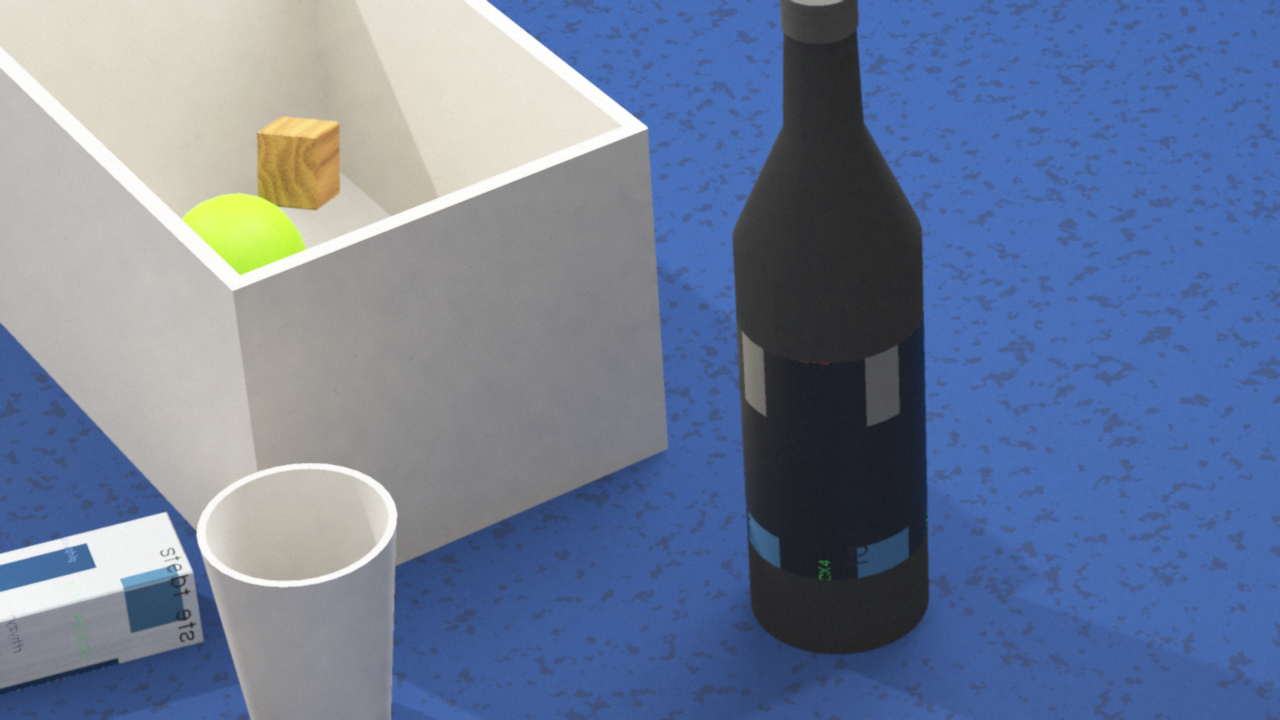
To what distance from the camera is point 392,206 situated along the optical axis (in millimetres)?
2005

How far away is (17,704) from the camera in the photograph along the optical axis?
1.73 m

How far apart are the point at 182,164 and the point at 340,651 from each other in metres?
0.43

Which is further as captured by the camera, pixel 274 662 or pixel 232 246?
pixel 232 246

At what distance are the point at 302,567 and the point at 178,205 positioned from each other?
361 millimetres

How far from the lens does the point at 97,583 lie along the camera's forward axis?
5.672ft

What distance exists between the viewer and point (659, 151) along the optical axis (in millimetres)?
2051

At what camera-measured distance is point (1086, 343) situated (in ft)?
6.22

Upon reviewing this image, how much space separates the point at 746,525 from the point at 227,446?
23.1 cm

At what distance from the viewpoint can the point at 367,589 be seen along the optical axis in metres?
1.63

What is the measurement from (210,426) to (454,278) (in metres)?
0.12

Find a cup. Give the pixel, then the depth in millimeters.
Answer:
(310, 622), 1625 millimeters

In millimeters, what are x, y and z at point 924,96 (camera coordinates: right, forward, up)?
(143, 2079, 133)

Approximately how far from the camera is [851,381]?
5.394 feet

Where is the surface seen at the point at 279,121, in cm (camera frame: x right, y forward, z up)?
(-16.5, 188.5, 10.9)

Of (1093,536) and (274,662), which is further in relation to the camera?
(1093,536)

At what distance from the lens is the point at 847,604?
1709mm

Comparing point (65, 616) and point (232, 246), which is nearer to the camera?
point (65, 616)

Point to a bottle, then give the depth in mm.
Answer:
[831,362], 1638 mm
